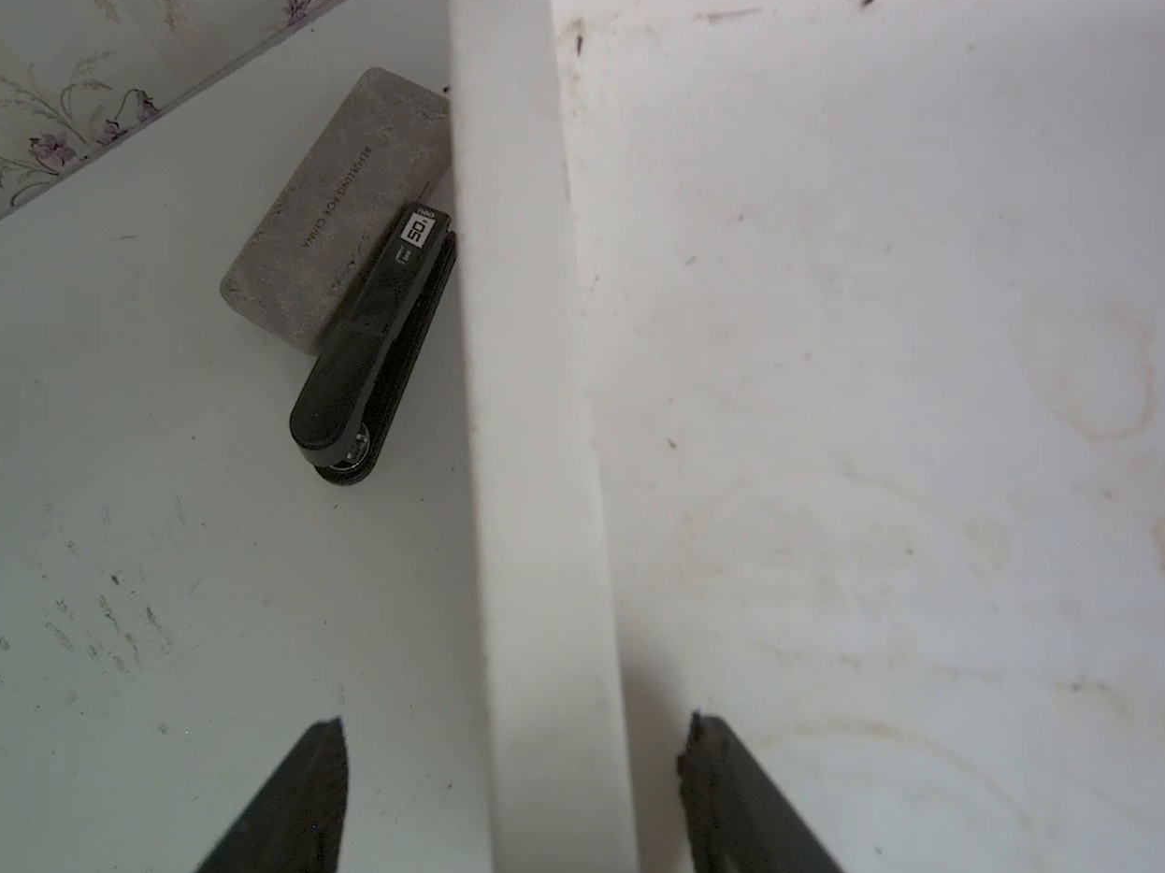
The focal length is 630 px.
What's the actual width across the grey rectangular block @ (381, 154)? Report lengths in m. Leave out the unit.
0.066

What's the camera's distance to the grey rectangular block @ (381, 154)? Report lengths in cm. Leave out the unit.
36.2

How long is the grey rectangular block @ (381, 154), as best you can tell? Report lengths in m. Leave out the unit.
0.160

